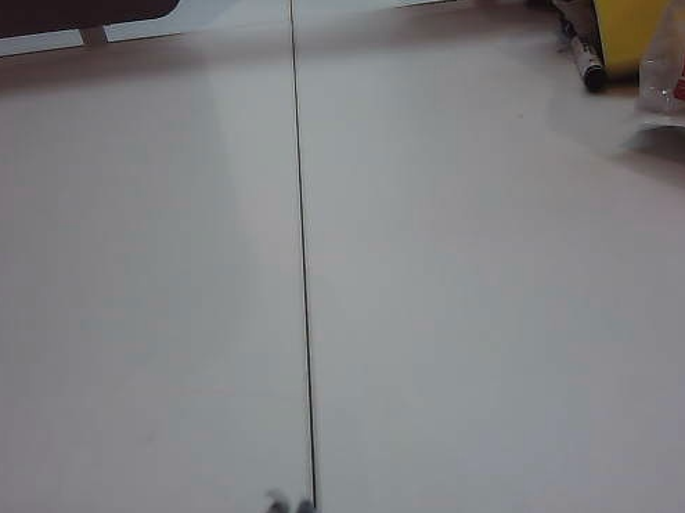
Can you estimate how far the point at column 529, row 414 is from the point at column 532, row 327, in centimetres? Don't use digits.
Five centimetres.
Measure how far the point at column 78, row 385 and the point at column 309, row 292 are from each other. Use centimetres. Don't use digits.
Eleven centimetres.
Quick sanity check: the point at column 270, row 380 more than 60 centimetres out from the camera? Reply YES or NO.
NO.
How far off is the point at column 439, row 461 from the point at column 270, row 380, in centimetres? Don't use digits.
Eight centimetres.
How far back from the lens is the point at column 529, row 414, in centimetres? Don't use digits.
Twenty-four centimetres.
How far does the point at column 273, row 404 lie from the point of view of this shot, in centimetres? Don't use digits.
Twenty-six centimetres.
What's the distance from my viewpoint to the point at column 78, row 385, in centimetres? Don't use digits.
Twenty-eight centimetres.
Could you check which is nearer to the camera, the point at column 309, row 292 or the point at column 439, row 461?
The point at column 439, row 461.
